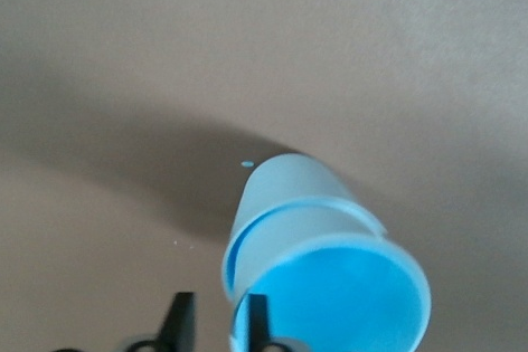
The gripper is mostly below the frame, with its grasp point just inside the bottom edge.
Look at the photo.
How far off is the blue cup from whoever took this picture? 19.4 centimetres
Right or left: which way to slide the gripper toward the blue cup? right
